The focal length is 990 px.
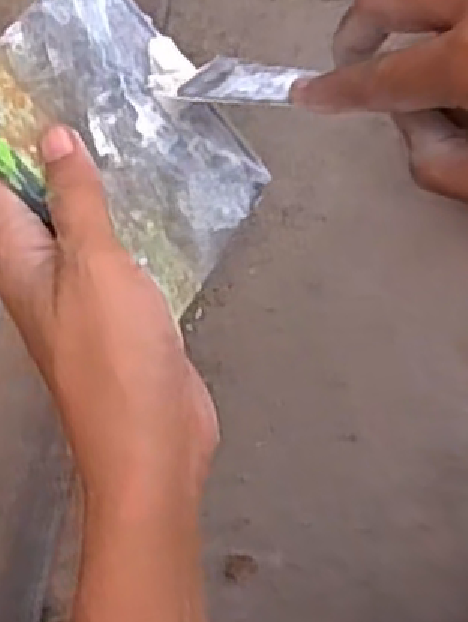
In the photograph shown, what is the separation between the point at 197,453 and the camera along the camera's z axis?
1.031 feet

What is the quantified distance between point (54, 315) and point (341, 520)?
0.414 metres

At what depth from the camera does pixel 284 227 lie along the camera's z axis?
71.1 cm

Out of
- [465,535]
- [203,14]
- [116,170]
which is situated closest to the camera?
[116,170]

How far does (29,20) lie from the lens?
1.098 ft

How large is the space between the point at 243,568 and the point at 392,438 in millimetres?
131

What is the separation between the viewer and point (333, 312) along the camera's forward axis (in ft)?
2.264

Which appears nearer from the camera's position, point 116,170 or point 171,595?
point 171,595

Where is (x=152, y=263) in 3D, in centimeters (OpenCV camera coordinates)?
(-3.0, -1.8, 36.4)

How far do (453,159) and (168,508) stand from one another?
13.4cm

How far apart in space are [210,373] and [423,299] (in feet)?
0.514

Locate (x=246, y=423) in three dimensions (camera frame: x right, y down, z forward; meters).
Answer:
(0.008, 0.074, 0.674)

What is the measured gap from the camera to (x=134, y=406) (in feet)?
0.960

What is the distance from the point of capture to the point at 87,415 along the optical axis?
299 mm

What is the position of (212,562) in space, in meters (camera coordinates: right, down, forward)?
(-0.015, 0.164, 0.668)

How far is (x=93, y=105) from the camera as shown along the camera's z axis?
1.150 ft

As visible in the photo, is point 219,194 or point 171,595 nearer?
point 171,595

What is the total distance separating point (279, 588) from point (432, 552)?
10.2cm

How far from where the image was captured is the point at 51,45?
340 millimetres

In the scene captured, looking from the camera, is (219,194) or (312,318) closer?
(219,194)

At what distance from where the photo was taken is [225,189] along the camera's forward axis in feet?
1.276

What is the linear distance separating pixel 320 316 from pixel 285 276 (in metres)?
0.036

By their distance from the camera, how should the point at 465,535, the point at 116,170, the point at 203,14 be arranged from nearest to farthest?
1. the point at 116,170
2. the point at 465,535
3. the point at 203,14
